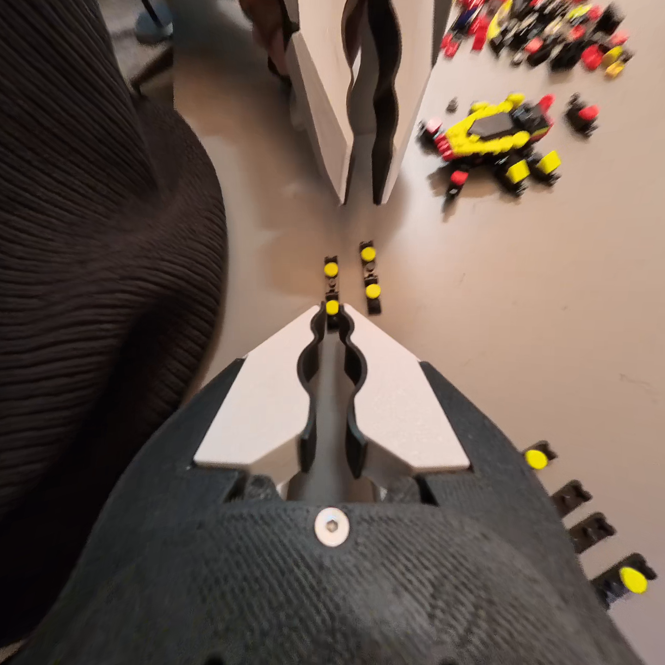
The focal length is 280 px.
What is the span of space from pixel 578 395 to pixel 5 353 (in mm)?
245

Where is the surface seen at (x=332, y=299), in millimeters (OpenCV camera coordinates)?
(0, -20, 169)

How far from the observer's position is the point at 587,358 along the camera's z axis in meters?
0.148

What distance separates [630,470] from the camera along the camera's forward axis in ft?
0.438

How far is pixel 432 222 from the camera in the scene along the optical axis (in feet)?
0.583

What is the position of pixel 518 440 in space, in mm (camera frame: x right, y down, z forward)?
(94, 54, 143)

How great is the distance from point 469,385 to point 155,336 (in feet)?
0.547

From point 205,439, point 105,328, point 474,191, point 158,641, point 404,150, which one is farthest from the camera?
point 474,191

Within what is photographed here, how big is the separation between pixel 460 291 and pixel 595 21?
0.230 metres

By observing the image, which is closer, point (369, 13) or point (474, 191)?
point (369, 13)

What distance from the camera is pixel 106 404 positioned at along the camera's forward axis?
14.2cm

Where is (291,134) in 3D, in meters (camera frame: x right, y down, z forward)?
(-0.030, -0.146, 0.208)

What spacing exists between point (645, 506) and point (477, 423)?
0.132 meters

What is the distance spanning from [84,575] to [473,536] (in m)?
0.066

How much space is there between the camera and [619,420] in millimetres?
139

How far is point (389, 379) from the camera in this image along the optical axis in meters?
0.087

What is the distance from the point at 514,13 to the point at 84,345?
1.128 feet

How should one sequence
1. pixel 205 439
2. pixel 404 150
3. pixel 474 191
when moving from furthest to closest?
1. pixel 474 191
2. pixel 404 150
3. pixel 205 439

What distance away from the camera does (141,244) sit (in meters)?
0.143

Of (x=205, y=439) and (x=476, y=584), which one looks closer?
(x=476, y=584)

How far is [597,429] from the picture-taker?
13.9 centimetres

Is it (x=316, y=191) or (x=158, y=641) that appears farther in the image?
(x=316, y=191)

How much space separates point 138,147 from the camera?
5.85 inches
